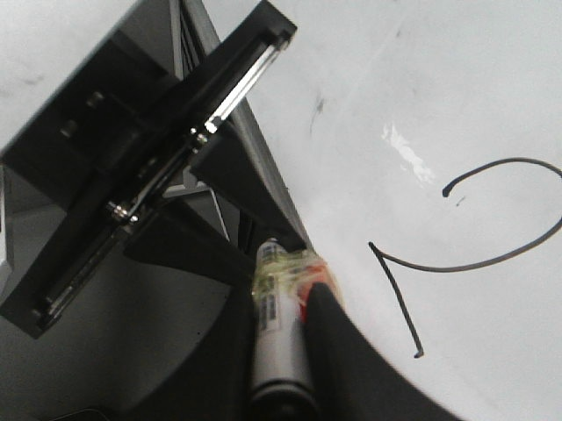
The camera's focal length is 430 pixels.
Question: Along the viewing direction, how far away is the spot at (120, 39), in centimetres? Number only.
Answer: 15.2

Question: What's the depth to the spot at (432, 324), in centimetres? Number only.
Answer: 24.1

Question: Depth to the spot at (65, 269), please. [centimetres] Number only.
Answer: 16.8

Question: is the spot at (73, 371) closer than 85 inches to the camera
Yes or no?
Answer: yes

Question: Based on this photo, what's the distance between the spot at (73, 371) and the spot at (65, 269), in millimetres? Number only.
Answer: 1102

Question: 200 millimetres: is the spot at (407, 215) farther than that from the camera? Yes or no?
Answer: yes

